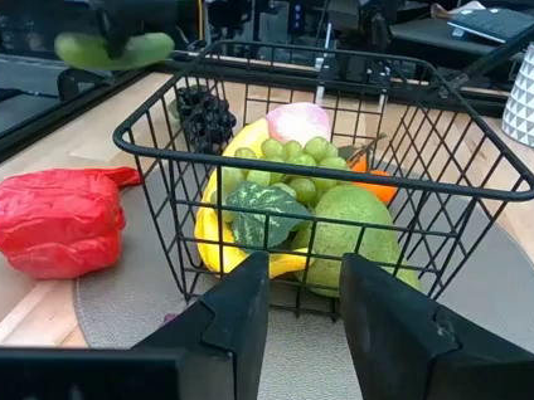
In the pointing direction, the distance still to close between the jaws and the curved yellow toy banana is 0.13 metres.
